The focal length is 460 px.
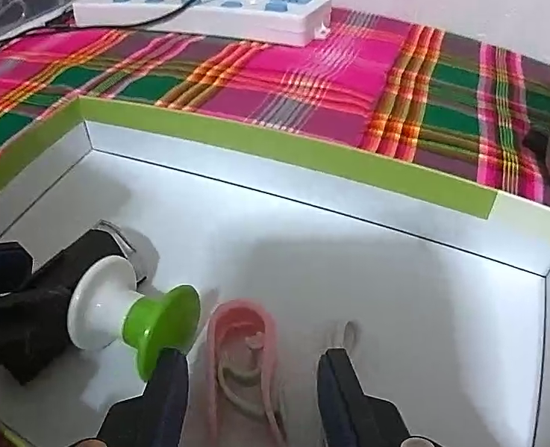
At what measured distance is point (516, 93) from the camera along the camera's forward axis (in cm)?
31.2

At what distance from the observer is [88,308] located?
5.22 inches

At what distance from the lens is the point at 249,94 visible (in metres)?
0.287

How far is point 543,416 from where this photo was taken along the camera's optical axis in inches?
4.92

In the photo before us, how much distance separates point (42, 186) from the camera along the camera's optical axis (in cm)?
20.9

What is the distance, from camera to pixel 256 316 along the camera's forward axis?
0.475ft

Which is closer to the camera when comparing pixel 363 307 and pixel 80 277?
pixel 80 277

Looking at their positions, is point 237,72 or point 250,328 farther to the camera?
point 237,72

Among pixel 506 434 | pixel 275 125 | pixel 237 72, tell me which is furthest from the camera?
pixel 237 72

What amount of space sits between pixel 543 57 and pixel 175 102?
348 millimetres

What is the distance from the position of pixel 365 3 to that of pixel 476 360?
384 mm

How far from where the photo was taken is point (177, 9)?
14.35 inches

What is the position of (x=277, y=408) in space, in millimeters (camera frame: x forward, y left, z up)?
(133, -1, -57)

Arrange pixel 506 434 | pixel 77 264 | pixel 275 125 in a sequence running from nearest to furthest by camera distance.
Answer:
pixel 506 434 < pixel 77 264 < pixel 275 125

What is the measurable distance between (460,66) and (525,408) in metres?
0.289

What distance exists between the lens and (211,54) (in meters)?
0.334

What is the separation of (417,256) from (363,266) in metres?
0.024

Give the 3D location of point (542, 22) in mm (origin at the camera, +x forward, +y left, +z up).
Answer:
(350, -255, 193)

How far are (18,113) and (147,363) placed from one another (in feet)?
0.804

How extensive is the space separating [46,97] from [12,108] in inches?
1.08

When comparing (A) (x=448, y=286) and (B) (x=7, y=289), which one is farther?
(A) (x=448, y=286)

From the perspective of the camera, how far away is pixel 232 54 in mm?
334

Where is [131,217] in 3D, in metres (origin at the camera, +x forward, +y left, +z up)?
(0.199, 0.064, 0.003)
